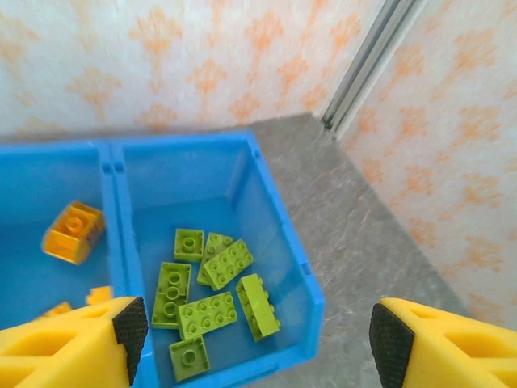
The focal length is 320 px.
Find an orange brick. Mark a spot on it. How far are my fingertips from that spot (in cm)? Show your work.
Where the fingertips would meet: pixel (258, 312), depth ≈ 9.4 cm
Orange brick: pixel (73, 232), depth ≈ 32.1 cm
Ahead = object depth − fingertip depth = 32.1 − 9.4 = 22.7 cm
Right of the fingertips ≈ -18.6 cm
Down from the fingertips ≈ 0.4 cm
Distance = √(ahead² + right² + down²) = √(22.7² + (-18.6)² + 0.4²) = 29.3 cm
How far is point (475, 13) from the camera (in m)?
0.39
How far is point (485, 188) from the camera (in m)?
0.43
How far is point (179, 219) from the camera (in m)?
0.40
